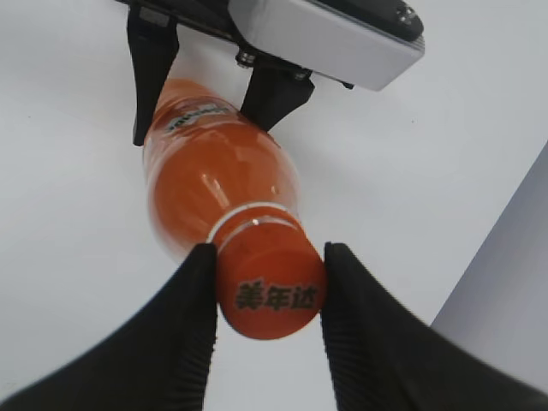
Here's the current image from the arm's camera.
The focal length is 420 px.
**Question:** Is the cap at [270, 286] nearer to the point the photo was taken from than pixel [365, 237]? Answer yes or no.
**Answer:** Yes

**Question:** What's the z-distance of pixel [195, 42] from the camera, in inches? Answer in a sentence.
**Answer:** Pixel [195, 42] appears at a camera distance of 12in.

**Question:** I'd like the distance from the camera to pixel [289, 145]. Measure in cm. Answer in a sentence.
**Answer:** Seen from the camera, pixel [289, 145] lies at a depth of 35cm.

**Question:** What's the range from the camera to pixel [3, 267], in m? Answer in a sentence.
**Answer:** The camera is separated from pixel [3, 267] by 0.31m.

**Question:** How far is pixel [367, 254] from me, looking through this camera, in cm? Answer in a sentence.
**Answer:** The range from the camera to pixel [367, 254] is 42cm.

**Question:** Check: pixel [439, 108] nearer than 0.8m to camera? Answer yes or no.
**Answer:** Yes

